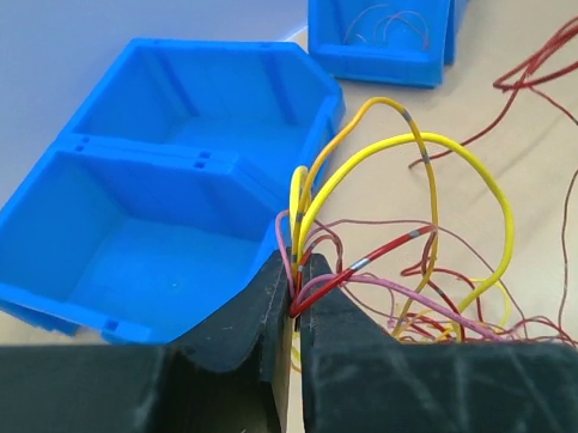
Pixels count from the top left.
Seen from the camera, of point (35, 108) and point (281, 287) the further one is point (35, 108).
From where the picture was taken, point (451, 41) is about 49.8 cm away.
Weighing point (525, 160) against point (231, 16) for camera distance, the nearer is point (525, 160).
The depth of point (334, 47) is 51.4 cm.
Point (60, 11) sits 47.4 cm from the camera.
